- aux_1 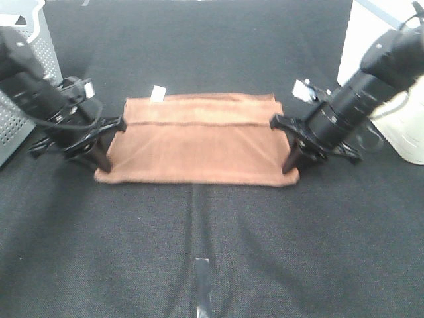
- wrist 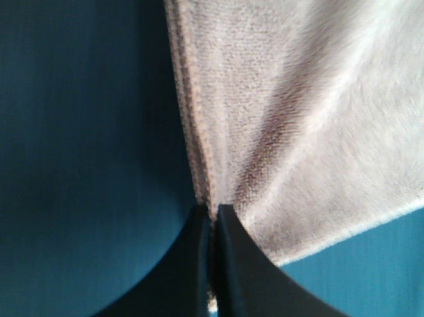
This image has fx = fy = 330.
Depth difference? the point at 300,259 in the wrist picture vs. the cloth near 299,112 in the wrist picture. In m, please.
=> 0.025
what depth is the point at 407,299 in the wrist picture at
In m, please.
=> 0.218
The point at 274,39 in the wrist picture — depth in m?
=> 0.132
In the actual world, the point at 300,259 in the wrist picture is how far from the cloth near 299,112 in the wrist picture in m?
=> 0.076
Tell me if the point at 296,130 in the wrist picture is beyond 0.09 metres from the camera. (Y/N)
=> Y
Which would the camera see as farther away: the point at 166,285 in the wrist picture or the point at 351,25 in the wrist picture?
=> point at 351,25 in the wrist picture
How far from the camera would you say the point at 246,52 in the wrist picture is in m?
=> 0.129
